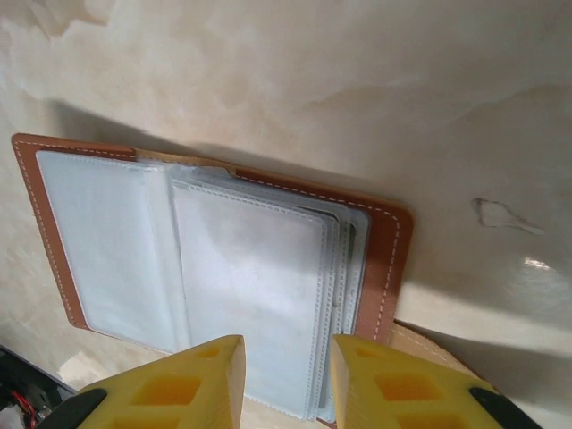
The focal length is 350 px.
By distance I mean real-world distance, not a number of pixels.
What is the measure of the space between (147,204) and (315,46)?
0.081m

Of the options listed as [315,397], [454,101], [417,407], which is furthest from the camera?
[315,397]

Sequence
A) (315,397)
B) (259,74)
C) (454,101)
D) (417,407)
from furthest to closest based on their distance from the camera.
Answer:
(315,397) > (259,74) > (454,101) > (417,407)

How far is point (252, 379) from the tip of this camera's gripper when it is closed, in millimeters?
59

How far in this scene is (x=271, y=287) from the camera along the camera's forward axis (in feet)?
0.380

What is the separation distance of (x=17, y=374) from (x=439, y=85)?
0.444 meters

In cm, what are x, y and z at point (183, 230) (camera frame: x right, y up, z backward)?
(-3.6, -0.4, -12.3)

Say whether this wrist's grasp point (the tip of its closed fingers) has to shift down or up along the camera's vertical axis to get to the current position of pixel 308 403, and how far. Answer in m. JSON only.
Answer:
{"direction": "down", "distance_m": 0.037}

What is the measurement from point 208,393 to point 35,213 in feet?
0.457

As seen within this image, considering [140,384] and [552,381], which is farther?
[552,381]

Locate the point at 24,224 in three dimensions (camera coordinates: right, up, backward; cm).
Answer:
(-16.2, -0.4, -21.5)

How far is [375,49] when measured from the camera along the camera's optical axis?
0.084 metres

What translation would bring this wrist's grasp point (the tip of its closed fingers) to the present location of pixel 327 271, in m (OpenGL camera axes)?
(0.012, 0.019, -0.013)

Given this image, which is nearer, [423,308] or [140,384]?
[140,384]

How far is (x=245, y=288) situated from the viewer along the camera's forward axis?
0.121 meters

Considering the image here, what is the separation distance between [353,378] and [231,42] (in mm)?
93

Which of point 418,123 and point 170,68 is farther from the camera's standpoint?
point 170,68

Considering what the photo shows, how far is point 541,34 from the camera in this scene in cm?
6.9

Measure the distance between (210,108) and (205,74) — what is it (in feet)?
0.034

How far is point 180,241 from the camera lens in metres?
0.126

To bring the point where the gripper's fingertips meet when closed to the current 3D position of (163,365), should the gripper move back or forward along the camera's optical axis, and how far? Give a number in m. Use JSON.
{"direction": "back", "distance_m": 0.021}

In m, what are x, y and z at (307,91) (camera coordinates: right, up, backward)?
(0.006, 0.035, -0.096)

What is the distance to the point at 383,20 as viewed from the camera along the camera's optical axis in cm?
8.1

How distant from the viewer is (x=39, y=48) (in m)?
0.141

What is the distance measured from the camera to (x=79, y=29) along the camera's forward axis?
12.7 cm

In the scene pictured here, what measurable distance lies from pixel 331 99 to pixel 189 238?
0.067 m

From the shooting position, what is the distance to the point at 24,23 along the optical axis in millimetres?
139
